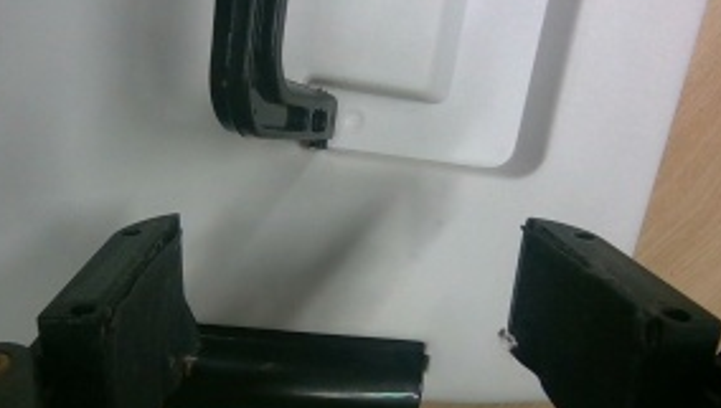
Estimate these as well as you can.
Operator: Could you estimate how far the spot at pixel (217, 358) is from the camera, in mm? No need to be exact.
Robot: It's 126mm away.
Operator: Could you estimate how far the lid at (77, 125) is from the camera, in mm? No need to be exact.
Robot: It's 116mm away.
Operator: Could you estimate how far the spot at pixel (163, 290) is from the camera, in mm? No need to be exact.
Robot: It's 83mm away.
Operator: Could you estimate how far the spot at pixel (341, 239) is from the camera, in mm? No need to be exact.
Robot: It's 132mm away.
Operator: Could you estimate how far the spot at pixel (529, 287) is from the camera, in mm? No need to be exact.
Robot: It's 96mm away.
